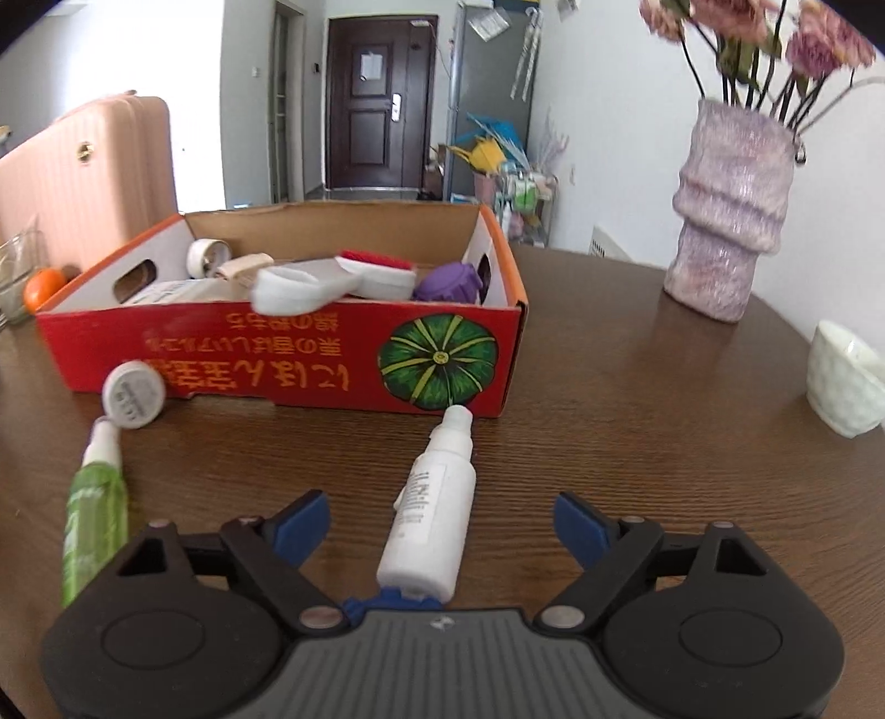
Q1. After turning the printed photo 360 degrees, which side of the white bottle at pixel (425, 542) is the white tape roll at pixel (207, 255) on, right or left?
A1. left

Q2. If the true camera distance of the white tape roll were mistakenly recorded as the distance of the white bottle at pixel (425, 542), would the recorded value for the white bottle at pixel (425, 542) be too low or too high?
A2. too high

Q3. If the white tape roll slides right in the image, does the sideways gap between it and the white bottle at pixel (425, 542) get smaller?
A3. yes

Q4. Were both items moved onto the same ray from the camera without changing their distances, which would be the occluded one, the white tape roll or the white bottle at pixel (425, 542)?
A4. the white tape roll

